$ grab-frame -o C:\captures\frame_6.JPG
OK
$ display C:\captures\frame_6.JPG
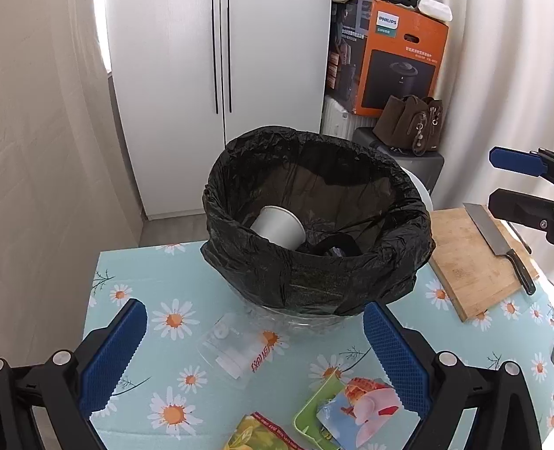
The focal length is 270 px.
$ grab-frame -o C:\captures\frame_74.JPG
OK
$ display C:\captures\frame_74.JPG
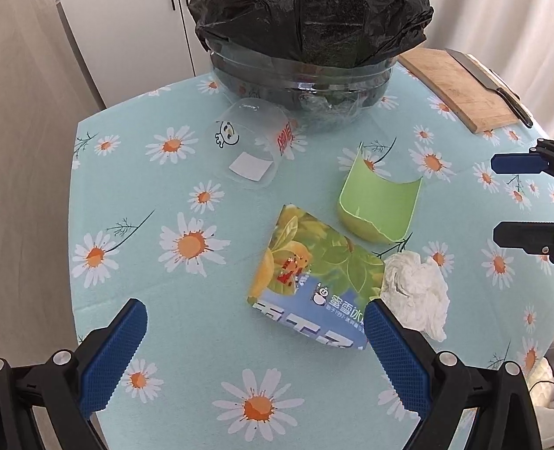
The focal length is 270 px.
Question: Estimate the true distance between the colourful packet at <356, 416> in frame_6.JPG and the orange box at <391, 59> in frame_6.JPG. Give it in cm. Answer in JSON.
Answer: {"value_cm": 115.7}

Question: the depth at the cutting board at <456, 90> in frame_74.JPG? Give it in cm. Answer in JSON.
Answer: {"value_cm": 37.4}

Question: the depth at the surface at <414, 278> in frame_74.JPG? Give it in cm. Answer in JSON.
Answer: {"value_cm": 19.5}

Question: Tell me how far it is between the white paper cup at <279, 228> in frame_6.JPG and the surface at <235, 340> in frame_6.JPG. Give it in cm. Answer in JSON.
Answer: {"value_cm": 16.2}

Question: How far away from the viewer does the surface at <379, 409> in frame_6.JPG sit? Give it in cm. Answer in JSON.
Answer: {"value_cm": 22.0}

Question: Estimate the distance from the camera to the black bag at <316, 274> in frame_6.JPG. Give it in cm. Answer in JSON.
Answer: {"value_cm": 21.1}

